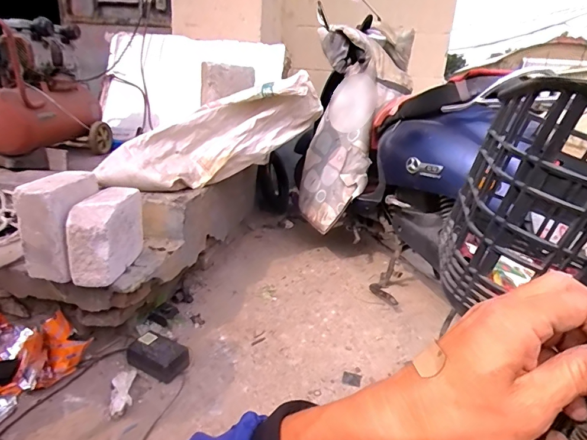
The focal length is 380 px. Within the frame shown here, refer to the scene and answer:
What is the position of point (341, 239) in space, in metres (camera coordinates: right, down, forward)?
(0.223, 0.093, 1.800)

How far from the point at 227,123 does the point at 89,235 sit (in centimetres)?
66.8

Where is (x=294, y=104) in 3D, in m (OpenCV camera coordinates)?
(0.005, -0.425, 1.413)

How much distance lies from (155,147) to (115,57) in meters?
0.643

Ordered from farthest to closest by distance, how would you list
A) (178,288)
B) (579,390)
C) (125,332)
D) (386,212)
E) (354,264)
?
(354,264), (386,212), (178,288), (125,332), (579,390)

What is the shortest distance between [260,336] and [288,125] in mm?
767

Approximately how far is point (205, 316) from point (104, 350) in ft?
1.005

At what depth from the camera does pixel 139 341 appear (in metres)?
1.009

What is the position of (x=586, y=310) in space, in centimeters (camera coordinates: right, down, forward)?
(16.5, 5.1, 21.6)

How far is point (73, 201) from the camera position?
2.926ft

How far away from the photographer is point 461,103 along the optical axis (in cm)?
108.9

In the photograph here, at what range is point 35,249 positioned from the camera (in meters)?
0.857

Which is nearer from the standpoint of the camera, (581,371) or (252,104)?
(581,371)

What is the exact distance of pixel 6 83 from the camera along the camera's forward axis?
1.138 m

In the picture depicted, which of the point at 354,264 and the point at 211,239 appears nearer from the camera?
the point at 211,239

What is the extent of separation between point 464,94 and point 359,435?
107.3cm

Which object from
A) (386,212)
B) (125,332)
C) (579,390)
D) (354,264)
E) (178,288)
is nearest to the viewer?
(579,390)

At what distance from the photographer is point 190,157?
1315mm

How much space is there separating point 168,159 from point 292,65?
4.319 ft

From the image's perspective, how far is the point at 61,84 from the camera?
4.205 ft

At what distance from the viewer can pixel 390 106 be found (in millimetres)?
1409

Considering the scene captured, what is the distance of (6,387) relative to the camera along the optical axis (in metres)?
0.877

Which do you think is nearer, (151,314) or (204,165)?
(151,314)
